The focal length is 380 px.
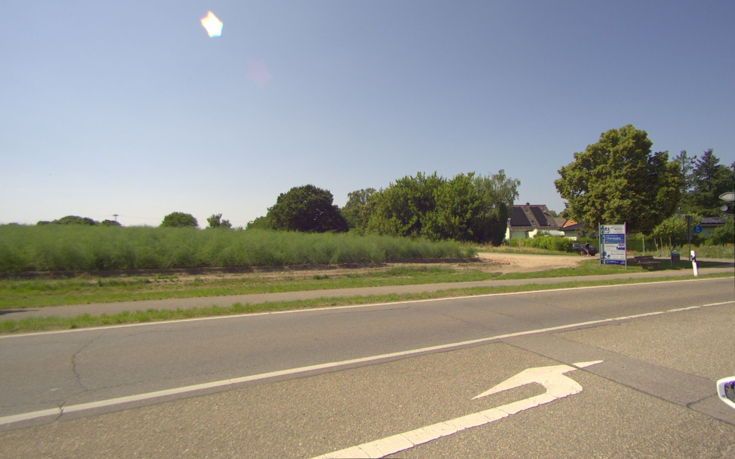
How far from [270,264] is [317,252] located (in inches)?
96.1

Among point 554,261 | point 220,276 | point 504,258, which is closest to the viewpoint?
point 220,276

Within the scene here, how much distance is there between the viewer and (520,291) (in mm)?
9936

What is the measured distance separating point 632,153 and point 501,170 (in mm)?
33786

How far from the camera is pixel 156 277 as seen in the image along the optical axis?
1444 centimetres

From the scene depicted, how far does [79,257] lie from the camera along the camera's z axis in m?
14.8

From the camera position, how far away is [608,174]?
2694 centimetres

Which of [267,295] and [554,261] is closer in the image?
[267,295]

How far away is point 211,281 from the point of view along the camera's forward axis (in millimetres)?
14595

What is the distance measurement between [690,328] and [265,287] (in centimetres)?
1101

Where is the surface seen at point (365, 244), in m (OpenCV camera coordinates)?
(-0.26, 0.65, 20.76)

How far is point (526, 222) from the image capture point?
7900cm

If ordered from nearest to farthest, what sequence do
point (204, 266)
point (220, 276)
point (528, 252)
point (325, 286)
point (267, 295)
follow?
point (267, 295)
point (325, 286)
point (220, 276)
point (204, 266)
point (528, 252)

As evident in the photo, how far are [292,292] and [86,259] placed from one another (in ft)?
30.5

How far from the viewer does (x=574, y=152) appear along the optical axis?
29.5m

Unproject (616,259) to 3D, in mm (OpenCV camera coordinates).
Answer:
(15236, 1615, 23379)

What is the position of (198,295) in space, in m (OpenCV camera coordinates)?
(-5.05, 1.80, 11.05)

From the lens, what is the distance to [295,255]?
1896 cm

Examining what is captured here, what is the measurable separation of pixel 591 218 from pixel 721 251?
16.8m

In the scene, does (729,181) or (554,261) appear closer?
(554,261)

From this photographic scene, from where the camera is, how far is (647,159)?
2688 cm

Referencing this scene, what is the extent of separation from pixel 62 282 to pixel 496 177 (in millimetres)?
57194

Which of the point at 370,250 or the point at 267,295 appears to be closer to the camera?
the point at 267,295
